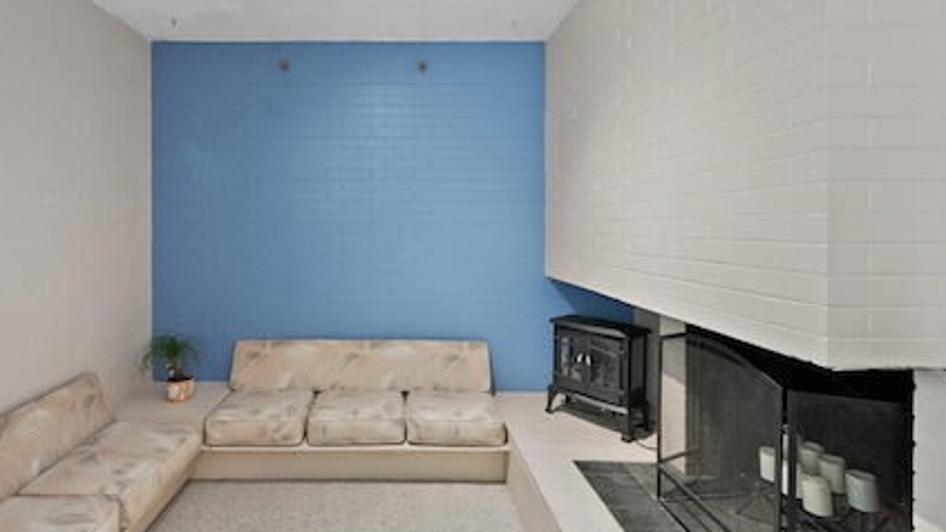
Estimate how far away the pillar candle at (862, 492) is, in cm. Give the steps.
Edge pixels: (861, 470), (861, 513)
True size ≈ 12.2 cm
Apparent size = 513 - 470 = 43 px
Focal length ≈ 570 px
Depth = focal length * true size / apparent size = 570 * 12.2 / 43 = 161.7 cm
